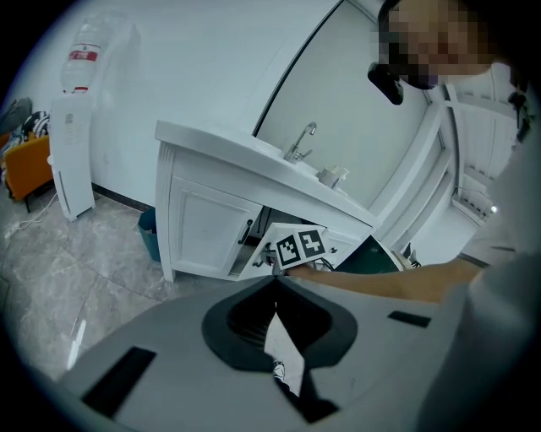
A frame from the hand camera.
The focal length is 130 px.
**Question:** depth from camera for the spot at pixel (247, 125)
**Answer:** 25 inches

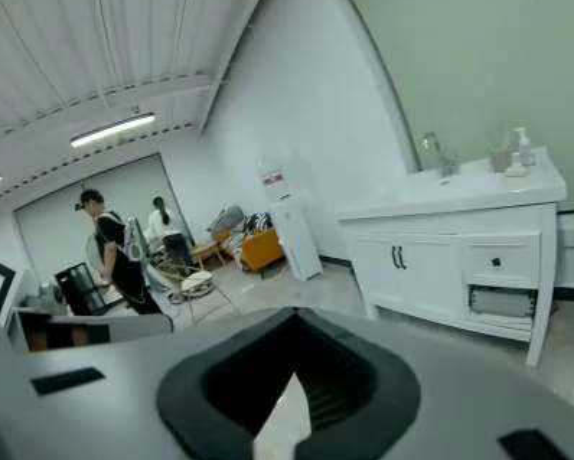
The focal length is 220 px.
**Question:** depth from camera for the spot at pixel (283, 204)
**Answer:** 84 inches

